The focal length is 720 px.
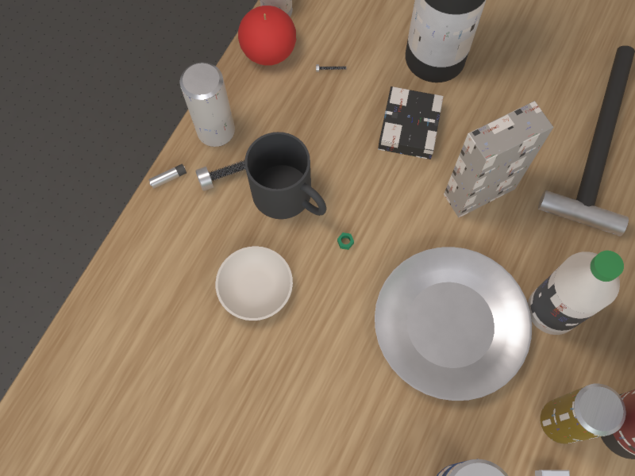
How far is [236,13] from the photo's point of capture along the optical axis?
73.63 inches

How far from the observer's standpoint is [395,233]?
3.132 ft

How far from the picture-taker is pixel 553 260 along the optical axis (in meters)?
0.94

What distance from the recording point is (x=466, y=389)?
2.852 ft

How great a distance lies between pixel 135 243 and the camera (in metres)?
0.95

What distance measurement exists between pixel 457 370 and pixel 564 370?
13.4 cm

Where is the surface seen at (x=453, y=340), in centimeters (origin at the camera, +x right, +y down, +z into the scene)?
(17.0, 12.8, 90.2)

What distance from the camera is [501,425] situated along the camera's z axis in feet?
2.86

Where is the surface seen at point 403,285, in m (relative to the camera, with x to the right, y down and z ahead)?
(0.109, 0.060, 0.917)

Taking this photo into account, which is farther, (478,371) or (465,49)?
(465,49)

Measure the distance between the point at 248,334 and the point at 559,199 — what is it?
0.44m

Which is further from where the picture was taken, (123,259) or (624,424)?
(123,259)

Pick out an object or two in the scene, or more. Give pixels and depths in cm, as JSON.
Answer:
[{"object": "box", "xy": [410, 123], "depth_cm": 97.9}, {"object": "bolt", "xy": [217, 174], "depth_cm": 96.3}]

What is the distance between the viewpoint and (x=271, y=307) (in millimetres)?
913

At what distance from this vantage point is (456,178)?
35.47 inches

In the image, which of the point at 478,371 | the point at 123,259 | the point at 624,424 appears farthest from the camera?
the point at 123,259

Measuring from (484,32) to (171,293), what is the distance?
587mm

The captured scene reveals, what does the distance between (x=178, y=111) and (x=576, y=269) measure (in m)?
1.23
